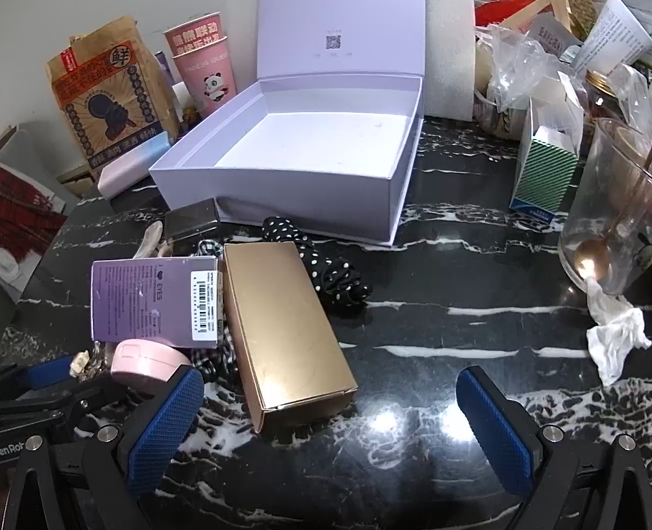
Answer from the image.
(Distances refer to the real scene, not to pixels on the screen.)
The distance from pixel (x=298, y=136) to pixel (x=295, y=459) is 32.4 cm.
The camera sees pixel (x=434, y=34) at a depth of 26.4 cm.
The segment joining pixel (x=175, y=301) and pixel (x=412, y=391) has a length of 13.9 cm.
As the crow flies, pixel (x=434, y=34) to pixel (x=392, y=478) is 41.0 cm.
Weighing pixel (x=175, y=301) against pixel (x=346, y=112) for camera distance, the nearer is pixel (x=175, y=301).
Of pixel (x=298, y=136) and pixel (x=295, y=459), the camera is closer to pixel (x=295, y=459).
